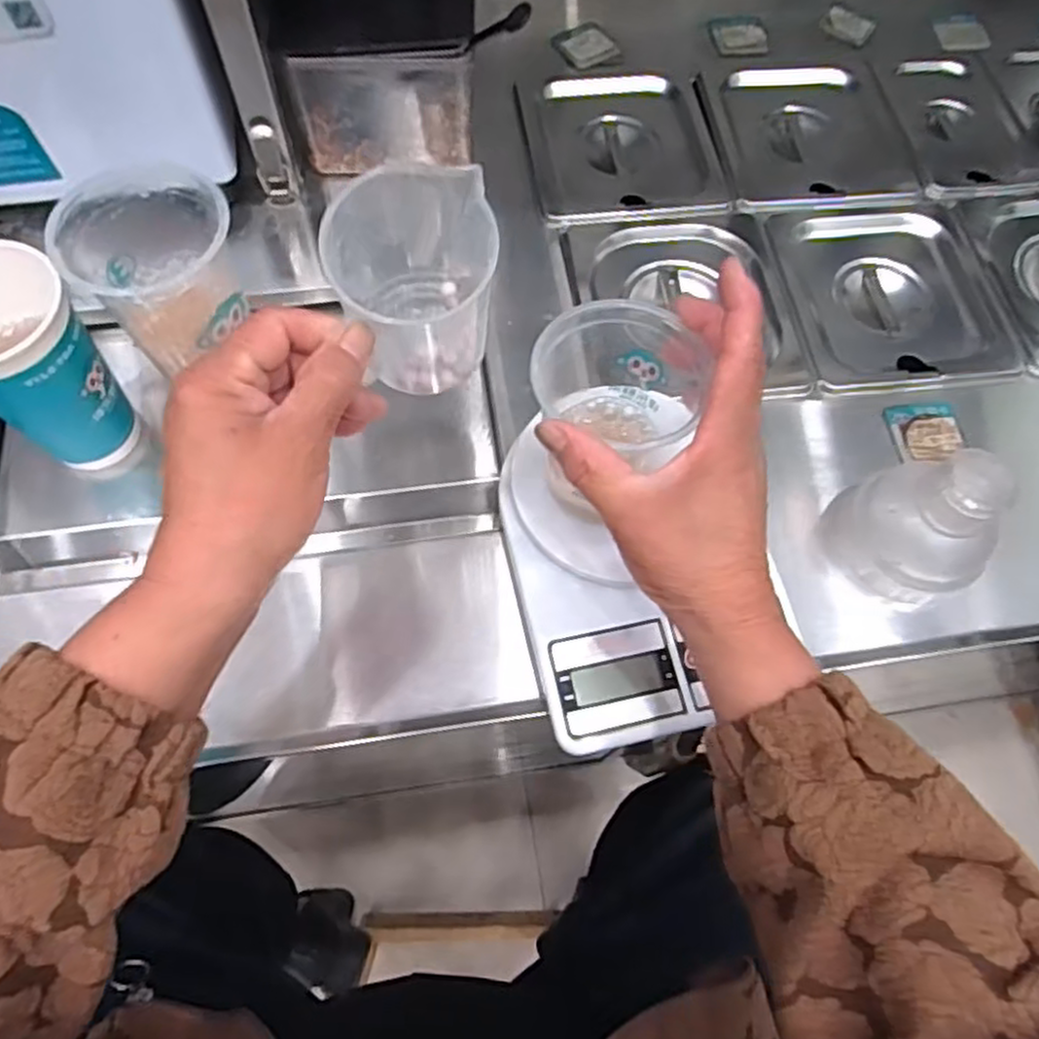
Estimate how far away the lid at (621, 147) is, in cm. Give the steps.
Edge pixels: (527, 147), (712, 147)
Physical size ≈ 15.7 cm
Size in pixels = 712 − 527 = 185 px
Focal length ≈ 730 px
Distance = focal length × physical size ÷ size in pixels = 730 × 15.7 ÷ 185 = 62.0 cm
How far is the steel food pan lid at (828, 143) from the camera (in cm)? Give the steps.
Edge pixels: (719, 135), (899, 135)
Physical size ≈ 15.7 cm
Size in pixels = 899 − 719 = 180 px
Distance = focal length × physical size ÷ size in pixels = 730 × 15.7 ÷ 180 = 63.7 cm
